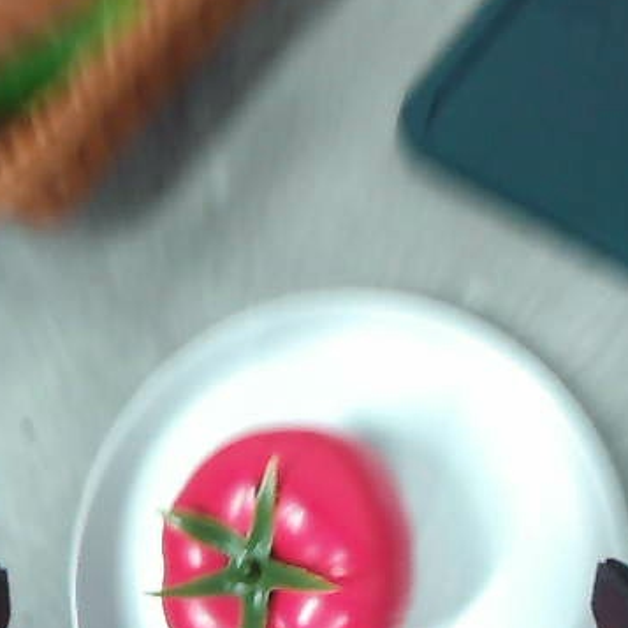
[request] How far does the arm still need to advance before the fingertips are even with the tomato seen at (284, 563)?
[reply] Roughly 8.0 cm.
[request] Tell me if the tool tip is pointed at the tomato seen at (284, 563) with no more than 2 cm of miss.
[reply] No
